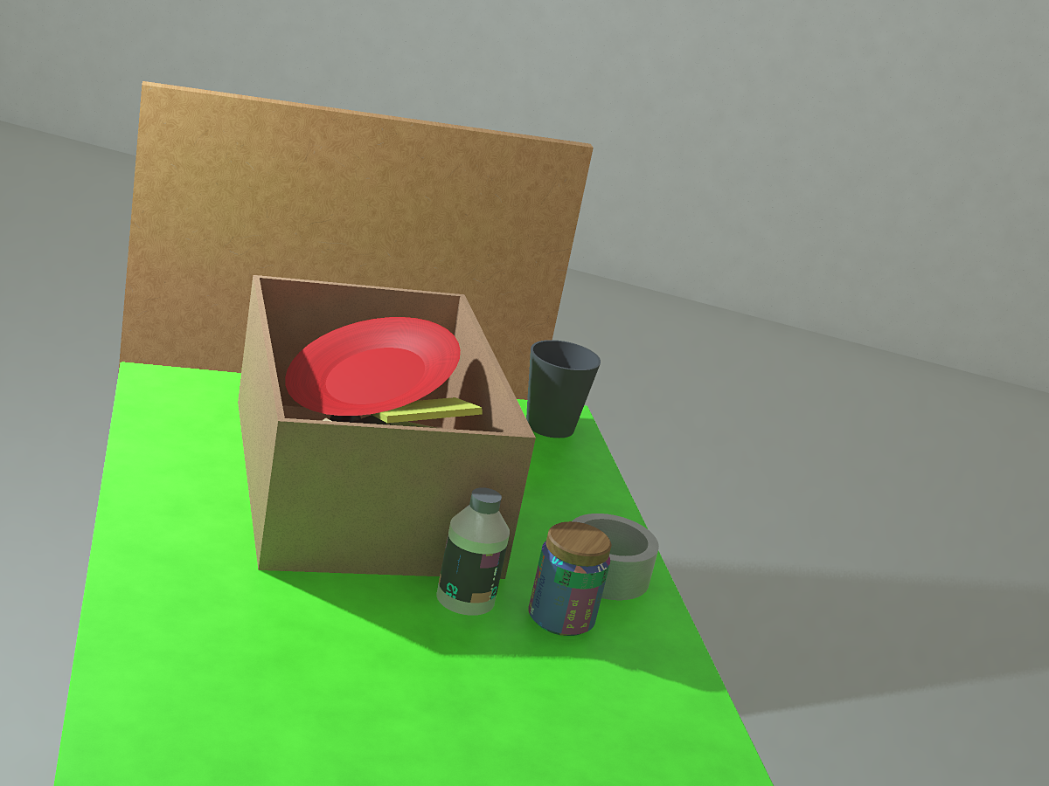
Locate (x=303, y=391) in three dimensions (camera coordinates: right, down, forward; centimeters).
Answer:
(-24.6, -0.1, 161.8)

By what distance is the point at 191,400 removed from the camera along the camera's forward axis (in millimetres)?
1775

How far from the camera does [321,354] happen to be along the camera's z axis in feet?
5.518

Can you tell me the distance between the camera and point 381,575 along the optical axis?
1498 mm

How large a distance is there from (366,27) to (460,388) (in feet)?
11.327

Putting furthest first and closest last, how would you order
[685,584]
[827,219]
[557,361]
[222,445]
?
[827,219] → [685,584] → [557,361] → [222,445]

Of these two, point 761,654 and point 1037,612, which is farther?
point 1037,612

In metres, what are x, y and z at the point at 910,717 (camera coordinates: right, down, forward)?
(0.788, 0.663, 2.959)

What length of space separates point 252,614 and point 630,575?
400 millimetres

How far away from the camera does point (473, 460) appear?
1.465 meters

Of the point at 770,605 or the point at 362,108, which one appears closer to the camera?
the point at 770,605

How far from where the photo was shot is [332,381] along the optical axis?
5.403 ft

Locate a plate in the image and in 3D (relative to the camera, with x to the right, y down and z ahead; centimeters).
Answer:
[372,366], at (-17.4, -3.1, 166.1)

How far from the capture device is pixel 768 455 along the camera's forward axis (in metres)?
3.988

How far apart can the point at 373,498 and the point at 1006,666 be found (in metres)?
2.194

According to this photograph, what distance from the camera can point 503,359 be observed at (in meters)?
2.243

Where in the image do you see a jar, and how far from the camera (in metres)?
(570,578), 1.427 metres

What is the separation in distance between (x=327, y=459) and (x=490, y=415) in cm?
24.8

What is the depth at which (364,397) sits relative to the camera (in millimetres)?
1609
